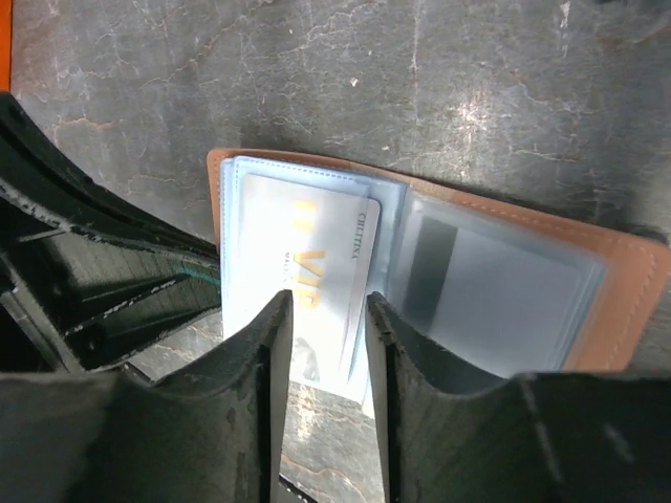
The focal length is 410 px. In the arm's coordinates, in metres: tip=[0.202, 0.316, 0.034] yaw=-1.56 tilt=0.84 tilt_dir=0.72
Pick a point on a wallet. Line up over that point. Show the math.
Wallet: pixel (499, 252)
Where the gripper would land: (347, 290)
Offset right in the picture ≈ 0.051 m
Offset up in the picture ≈ 0.021 m
Picture right, in the arm's axes = (cos(yaw), sin(yaw)) = (cos(-1.56), sin(-1.56)) = (0.011, -1.000)
Picture up, in the arm's axes = (-sin(yaw), cos(yaw)) = (1.000, 0.011)
Move = offset right × picture right + offset up × picture up = 0.051 × (0.011, -1.000) + 0.021 × (1.000, 0.011) = (0.022, -0.051) m
Goal = tip + move = (0.202, 0.316) + (0.022, -0.051) = (0.224, 0.265) m
Length of the move = √(0.022² + (-0.051)²) = 0.056 m
Lined up to begin with (within 0.02 m)? 0.056 ≥ 0.02, so no
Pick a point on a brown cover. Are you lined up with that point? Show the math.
Brown cover: pixel (640, 261)
Where the gripper would land: (347, 290)
Offset right in the picture ≈ 0.088 m
Offset up in the picture ≈ 0.025 m
Picture right, in the arm's axes = (cos(yaw), sin(yaw)) = (cos(-1.56), sin(-1.56)) = (0.011, -1.000)
Picture up, in the arm's axes = (-sin(yaw), cos(yaw)) = (1.000, 0.011)
Move = offset right × picture right + offset up × picture up = 0.088 × (0.011, -1.000) + 0.025 × (1.000, 0.011) = (0.026, -0.088) m
Goal = tip + move = (0.202, 0.316) + (0.026, -0.088) = (0.228, 0.228) m
Length of the move = √(0.026² + (-0.088)²) = 0.092 m
Lined up (within 0.02 m)? 0.092 ≥ 0.02, so no
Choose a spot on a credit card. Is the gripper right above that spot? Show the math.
Credit card: pixel (304, 241)
Where the gripper would land: (347, 290)
Offset right in the picture ≈ -0.017 m
Offset up in the picture ≈ 0.018 m
Picture right, in the arm's axes = (cos(yaw), sin(yaw)) = (cos(-1.56), sin(-1.56)) = (0.011, -1.000)
Picture up, in the arm's axes = (-sin(yaw), cos(yaw)) = (1.000, 0.011)
Move = offset right × picture right + offset up × picture up = -0.017 × (0.011, -1.000) + 0.018 × (1.000, 0.011) = (0.018, 0.017) m
Goal = tip + move = (0.202, 0.316) + (0.018, 0.017) = (0.220, 0.333) m
Length of the move = √(0.018² + 0.017²) = 0.025 m
Lined up (within 0.02 m)? 0.025 ≥ 0.02, so no
